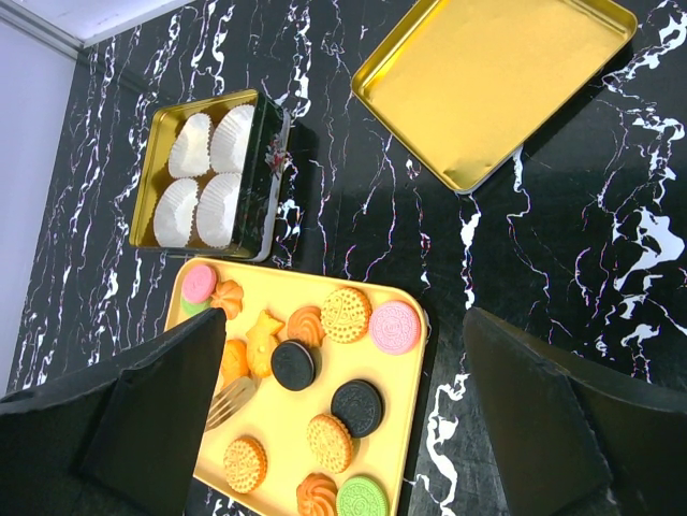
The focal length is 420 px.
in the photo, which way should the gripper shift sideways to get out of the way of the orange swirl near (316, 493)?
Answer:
Right.
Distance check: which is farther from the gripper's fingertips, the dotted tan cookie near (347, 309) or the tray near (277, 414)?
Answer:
The tray.
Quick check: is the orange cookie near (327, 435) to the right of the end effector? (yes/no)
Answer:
No.
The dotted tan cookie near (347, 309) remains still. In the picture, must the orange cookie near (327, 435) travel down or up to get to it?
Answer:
Up.
